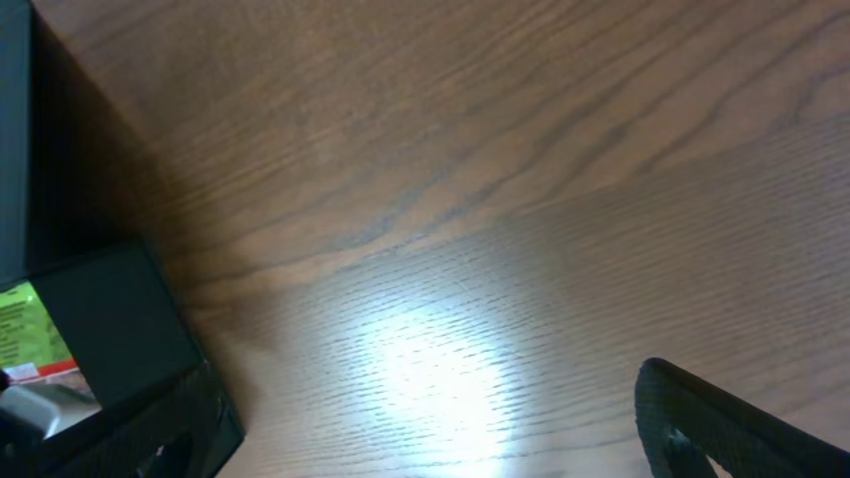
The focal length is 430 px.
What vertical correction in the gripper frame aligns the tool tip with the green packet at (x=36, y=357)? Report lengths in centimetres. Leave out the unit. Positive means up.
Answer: -15.6
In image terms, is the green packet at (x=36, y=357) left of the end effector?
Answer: Yes
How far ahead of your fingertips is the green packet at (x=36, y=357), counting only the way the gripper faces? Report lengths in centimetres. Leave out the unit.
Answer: 19.3
